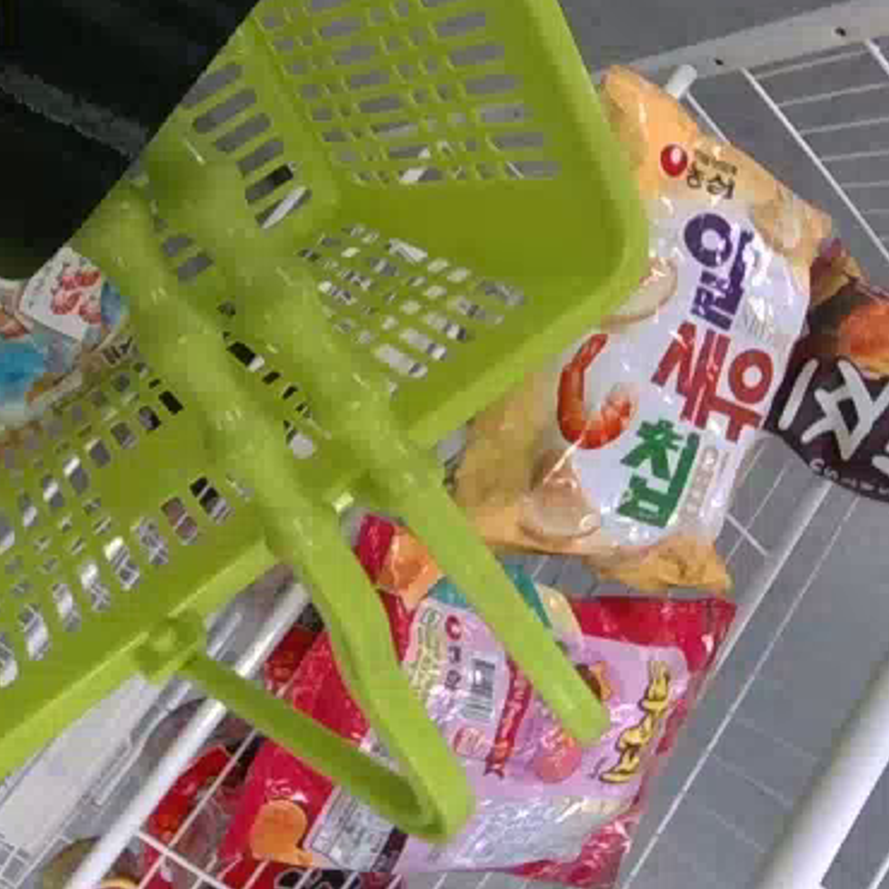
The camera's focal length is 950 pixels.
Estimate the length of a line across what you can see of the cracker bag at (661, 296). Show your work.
Real size ≈ 25.7 cm
Endpoints: (582, 555), (710, 137)
Size in the image = √((710 - 582)² + (555 - 137)²) = 437 px
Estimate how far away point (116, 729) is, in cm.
72.3
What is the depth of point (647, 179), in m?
0.530
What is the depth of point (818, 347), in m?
0.610
